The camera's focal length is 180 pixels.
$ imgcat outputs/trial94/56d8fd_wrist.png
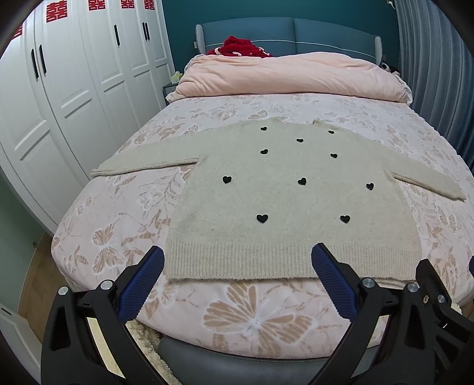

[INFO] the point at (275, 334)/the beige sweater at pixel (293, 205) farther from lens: The beige sweater at pixel (293, 205).
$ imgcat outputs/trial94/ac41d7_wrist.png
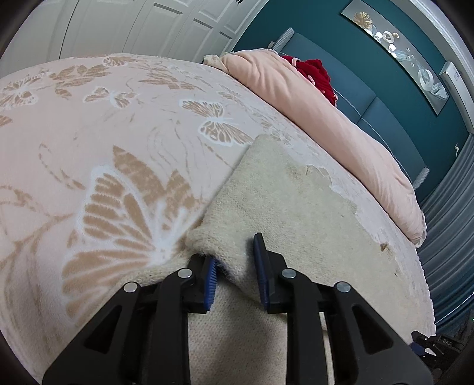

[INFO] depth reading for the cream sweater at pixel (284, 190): 0.199 meters.
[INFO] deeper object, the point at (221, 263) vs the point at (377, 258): The point at (377, 258).
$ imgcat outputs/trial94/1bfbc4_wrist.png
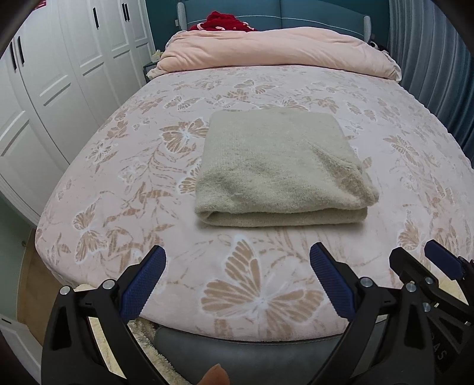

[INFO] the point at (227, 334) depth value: 0.175 meters.
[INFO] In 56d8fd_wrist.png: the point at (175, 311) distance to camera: 0.220 meters.
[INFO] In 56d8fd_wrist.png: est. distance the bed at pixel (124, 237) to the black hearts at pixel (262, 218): 0.276 meters.
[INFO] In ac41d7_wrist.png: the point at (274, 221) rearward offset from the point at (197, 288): 0.083 meters.
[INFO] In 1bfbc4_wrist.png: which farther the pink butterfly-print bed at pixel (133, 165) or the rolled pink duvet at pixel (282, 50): The rolled pink duvet.
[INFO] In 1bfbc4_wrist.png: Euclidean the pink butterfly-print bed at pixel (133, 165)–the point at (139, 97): 0.480 meters.
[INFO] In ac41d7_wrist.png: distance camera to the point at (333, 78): 1.161 meters.
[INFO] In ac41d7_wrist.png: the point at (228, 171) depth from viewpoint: 0.179 meters.
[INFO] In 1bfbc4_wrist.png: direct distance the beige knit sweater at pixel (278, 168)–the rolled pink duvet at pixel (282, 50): 0.915 meters.
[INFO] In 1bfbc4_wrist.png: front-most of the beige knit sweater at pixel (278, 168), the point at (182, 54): The beige knit sweater at pixel (278, 168).
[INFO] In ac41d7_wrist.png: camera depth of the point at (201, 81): 0.357 meters.
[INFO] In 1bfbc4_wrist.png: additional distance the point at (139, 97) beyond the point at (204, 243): 0.388 meters.
